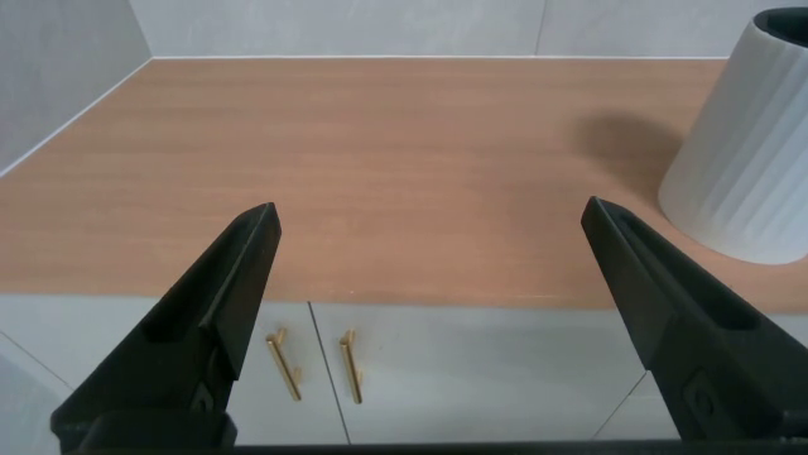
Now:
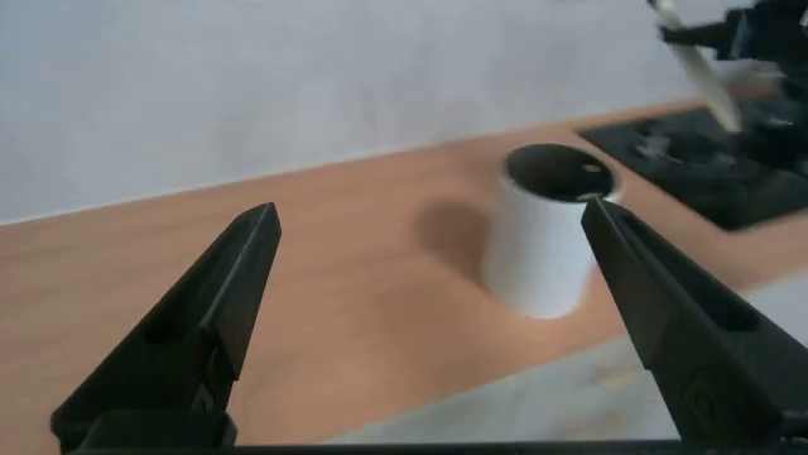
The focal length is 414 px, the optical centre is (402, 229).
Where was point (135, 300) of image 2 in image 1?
[265, 132]
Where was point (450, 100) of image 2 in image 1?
[649, 13]
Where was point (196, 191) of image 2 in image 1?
[345, 63]
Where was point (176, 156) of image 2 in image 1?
[335, 23]
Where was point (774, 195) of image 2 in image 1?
out of view
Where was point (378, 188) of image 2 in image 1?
[538, 90]
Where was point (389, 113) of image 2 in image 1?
[570, 16]
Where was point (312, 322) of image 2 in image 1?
[435, 187]
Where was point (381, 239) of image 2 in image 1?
[533, 133]
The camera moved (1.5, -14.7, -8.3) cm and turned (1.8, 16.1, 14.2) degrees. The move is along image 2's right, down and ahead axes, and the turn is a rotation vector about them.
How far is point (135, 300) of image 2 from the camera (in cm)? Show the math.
Same point in image 1: (265, 132)
Lens distortion: small
Corrected for the turn = (265, 132) rotated by (-1.8, -16.1, -14.2) degrees = (98, 189)
Shift in y = 189 - 300 = -111 px
Pixels from centre = 189 - 229 = -40 px
Depth = (focal length * move down - pixels from centre * move ahead) / shift = (414 * (-14.7) - (-40) * (-8.3)) / (-111) = (-6085.8 - 332) / (-111) = -6417.8 / (-111) = 57.8 cm
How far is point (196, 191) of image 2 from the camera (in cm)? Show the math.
Same point in image 1: (345, 63)
Lens distortion: small
Corrected for the turn = (345, 63) rotated by (-1.8, -16.1, -14.2) degrees = (178, 98)
Shift in y = 98 - 191 = -93 px
Pixels from centre = 98 - 229 = -131 px
Depth = (focal length * move down - pixels from centre * move ahead) / shift = (414 * (-14.7) - (-131) * (-8.3)) / (-93) = (-6085.8 - 1087.3) / (-93) = -7173.1 / (-93) = 77.1 cm
